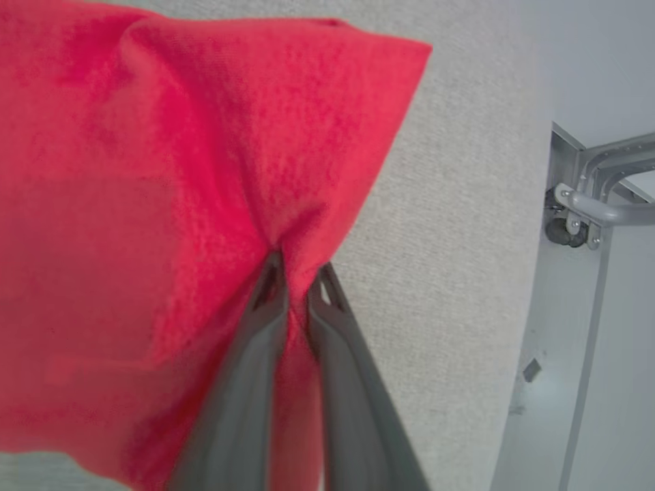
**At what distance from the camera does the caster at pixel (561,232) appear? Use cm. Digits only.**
83.3

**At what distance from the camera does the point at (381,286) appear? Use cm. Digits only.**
18.5

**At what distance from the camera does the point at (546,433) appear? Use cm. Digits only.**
81.1

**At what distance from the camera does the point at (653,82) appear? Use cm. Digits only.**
59.3

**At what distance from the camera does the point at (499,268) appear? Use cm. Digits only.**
23.5

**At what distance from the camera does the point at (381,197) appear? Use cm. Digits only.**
18.5

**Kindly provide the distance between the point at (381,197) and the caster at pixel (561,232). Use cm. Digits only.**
84.0

